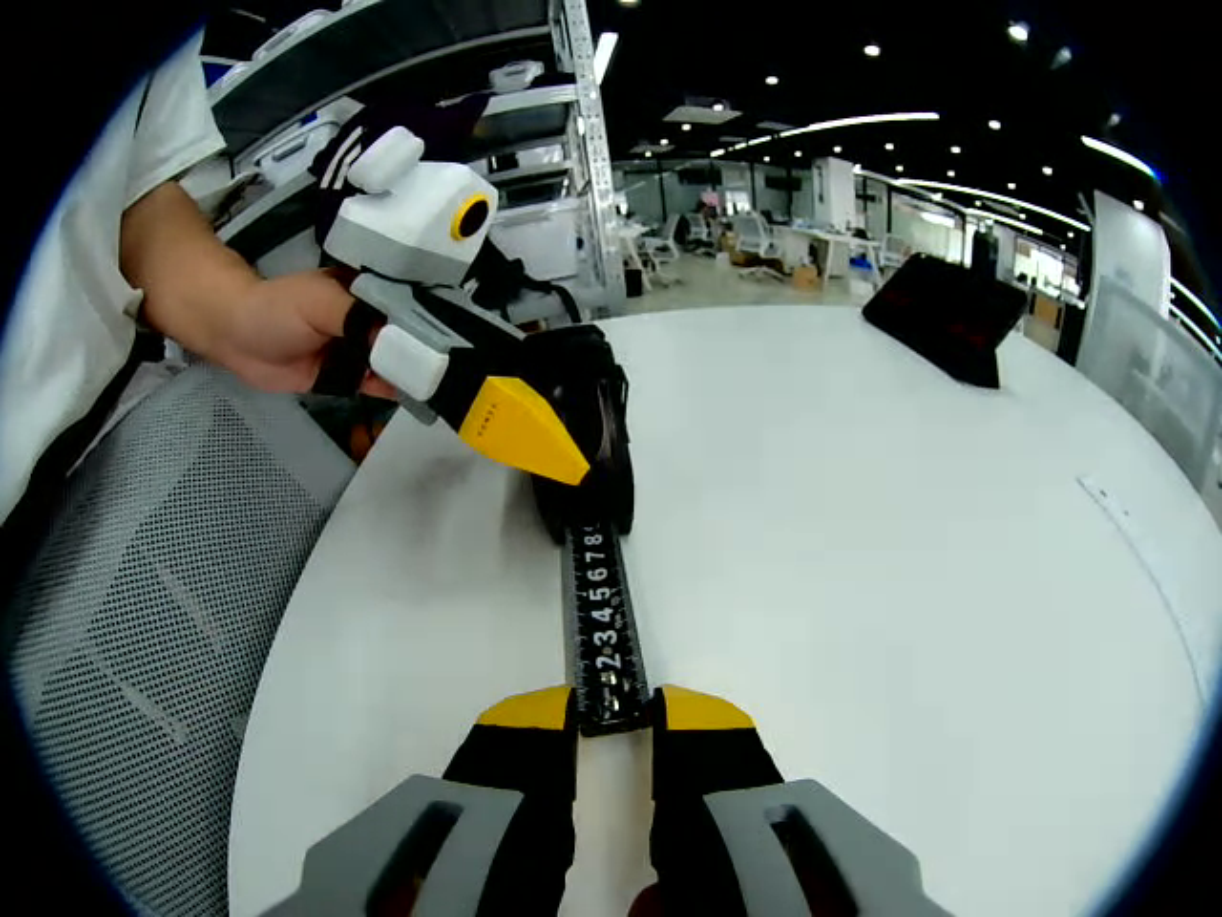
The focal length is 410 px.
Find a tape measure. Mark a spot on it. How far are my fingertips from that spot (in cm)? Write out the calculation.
Where the fingertips would meet: pixel (628, 671), depth ≈ 12.5 cm
Tape measure: pixel (600, 625), depth ≈ 13.5 cm
Forward = object depth − fingertip depth = 13.5 − 12.5 = 1.0 cm
Right of the fingertips ≈ -1.0 cm
Down from the fingertips ≈ -1.4 cm
Straight-line distance = √(forward² + right² + down²) = √(1.0² + (-1.0)² + (-1.4)²) = 2.0 cm
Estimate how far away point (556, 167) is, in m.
1.45
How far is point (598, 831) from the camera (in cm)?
9.1
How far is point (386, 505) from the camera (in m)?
0.23
